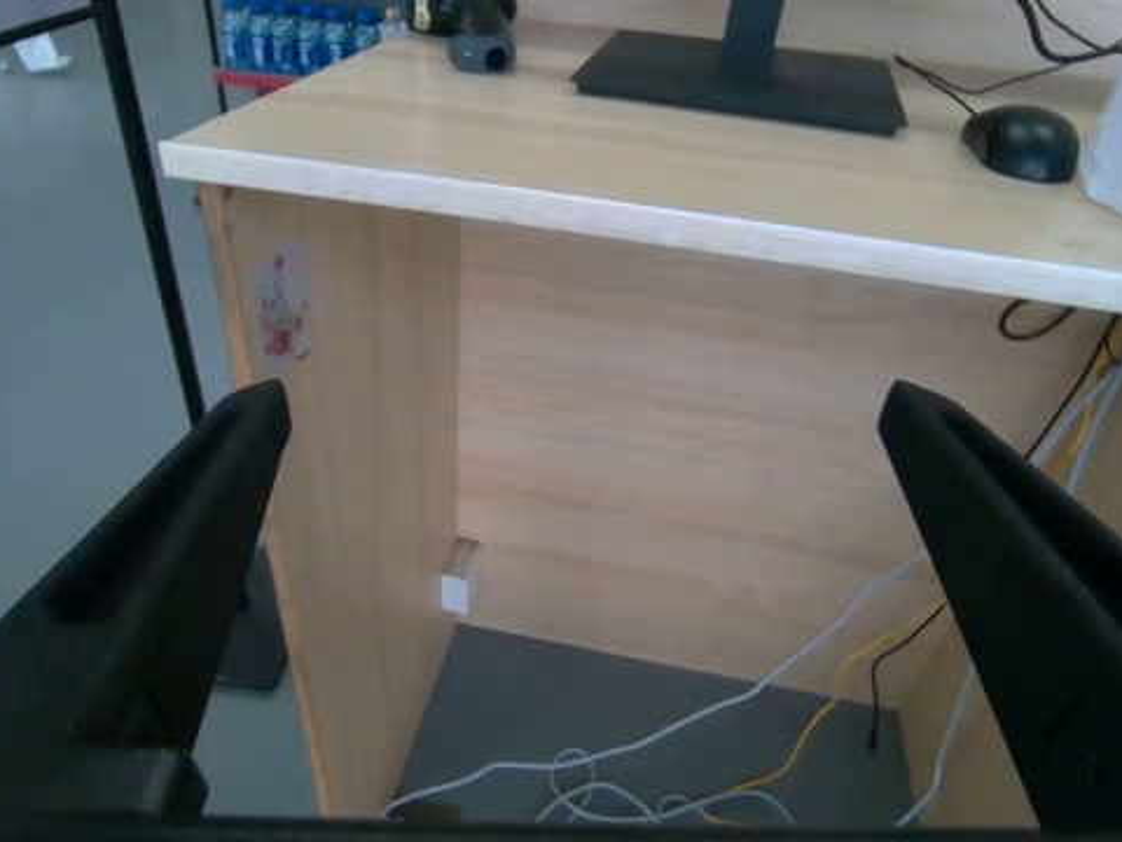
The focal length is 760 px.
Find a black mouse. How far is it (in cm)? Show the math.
Position in the image: (1020, 139)
Endpoints: (963, 126), (1079, 155)
Size in pixels = sqrt((1079 - 963)^2 + (155 - 126)^2) = 120 px
Physical size: about 7.2 cm
Distance from the camera = focal length * physical size / size in pixels = 760 * 7.2 / 120 = 45.6 cm
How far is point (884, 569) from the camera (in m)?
1.04
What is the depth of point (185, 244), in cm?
217.3
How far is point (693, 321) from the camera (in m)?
0.88
